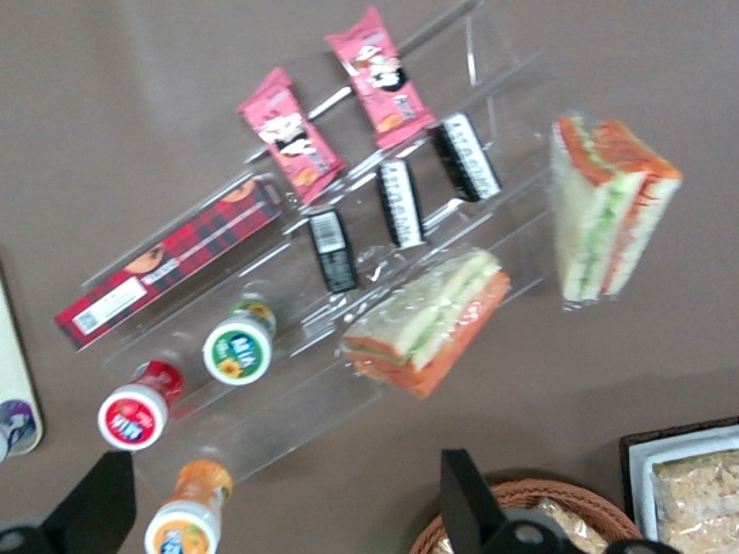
### How long is the sandwich @ (408, 341), as best you can tell? [cm] Leave out the unit.
14

### How much is the distance from the sandwich @ (408, 341) to the shiny pink packet @ (366, 50)? [cm] Leave out the unit.
29

### Could a parallel gripper set to 3cm close around the sandwich @ (408, 341)?
No

